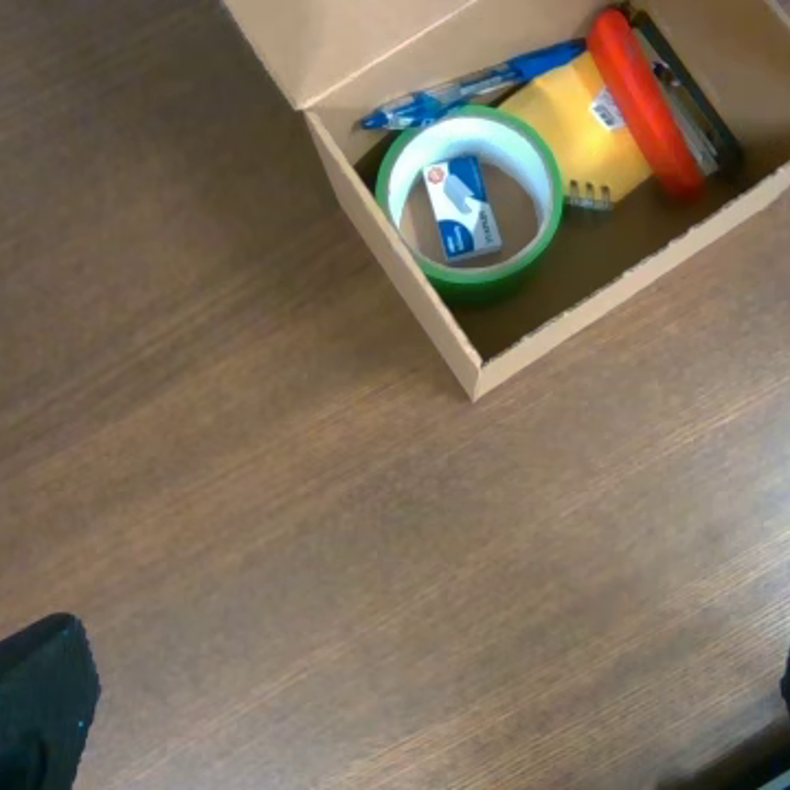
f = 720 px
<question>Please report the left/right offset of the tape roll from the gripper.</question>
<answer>right 17 millimetres</answer>
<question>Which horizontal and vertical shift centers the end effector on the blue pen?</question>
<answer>left 11 millimetres, then up 47 millimetres</answer>
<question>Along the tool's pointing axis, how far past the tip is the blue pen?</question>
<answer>291 millimetres</answer>
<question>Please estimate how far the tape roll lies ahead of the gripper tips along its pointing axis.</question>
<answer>309 millimetres</answer>
